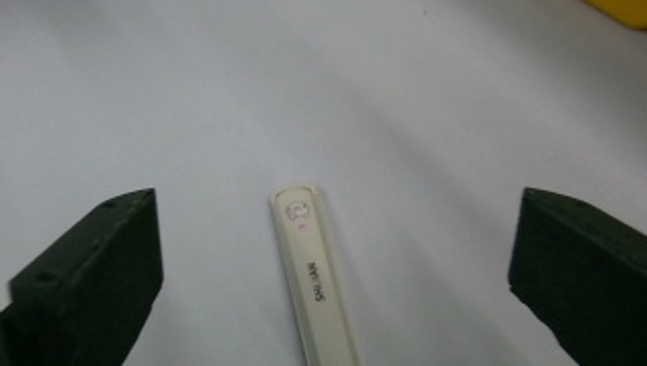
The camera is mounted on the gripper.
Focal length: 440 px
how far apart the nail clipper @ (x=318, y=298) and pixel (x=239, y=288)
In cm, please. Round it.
Roughly 3 cm
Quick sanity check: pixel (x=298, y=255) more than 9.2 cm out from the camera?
Yep
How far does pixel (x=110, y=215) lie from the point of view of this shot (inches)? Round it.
Roughly 3 in
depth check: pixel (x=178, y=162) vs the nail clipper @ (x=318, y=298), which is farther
Pixel (x=178, y=162)
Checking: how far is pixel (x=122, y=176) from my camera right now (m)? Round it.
Roughly 0.15 m
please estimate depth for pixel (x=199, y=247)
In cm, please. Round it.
Roughly 14 cm
